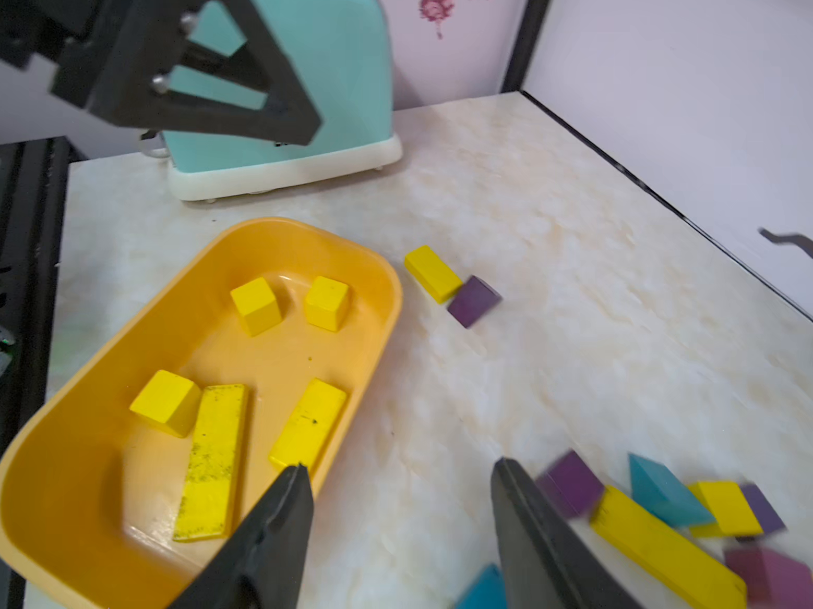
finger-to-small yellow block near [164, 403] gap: 22cm
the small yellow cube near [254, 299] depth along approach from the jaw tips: 19cm
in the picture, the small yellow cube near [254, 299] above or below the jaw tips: Above
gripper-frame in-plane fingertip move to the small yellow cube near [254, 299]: Left: 12cm, then down: 5cm
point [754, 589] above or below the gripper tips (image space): Below
